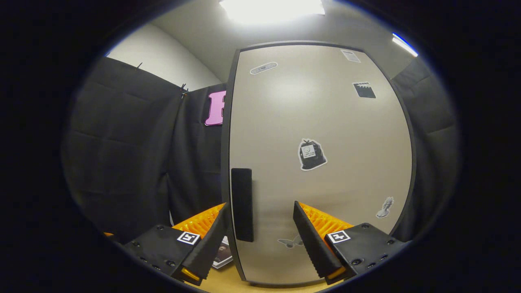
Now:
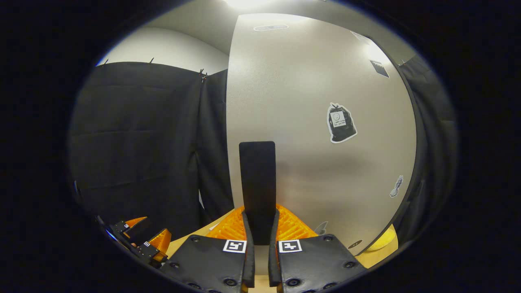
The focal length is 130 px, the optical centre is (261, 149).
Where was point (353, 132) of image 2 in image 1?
[323, 161]
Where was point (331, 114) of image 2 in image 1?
[302, 148]
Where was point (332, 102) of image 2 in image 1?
[304, 138]
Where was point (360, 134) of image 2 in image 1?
[329, 165]
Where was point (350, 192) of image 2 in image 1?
hidden
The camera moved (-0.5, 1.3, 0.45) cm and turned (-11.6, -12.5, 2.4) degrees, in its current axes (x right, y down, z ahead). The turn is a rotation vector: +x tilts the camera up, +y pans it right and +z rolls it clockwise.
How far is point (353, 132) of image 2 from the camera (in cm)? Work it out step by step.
Same point in image 1: (323, 161)
Lens distortion: too large to triangulate
Estimated depth ~ 14.2 cm
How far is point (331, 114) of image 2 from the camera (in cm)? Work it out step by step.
Same point in image 1: (302, 148)
Lens distortion: too large to triangulate
Estimated depth ~ 14.9 cm
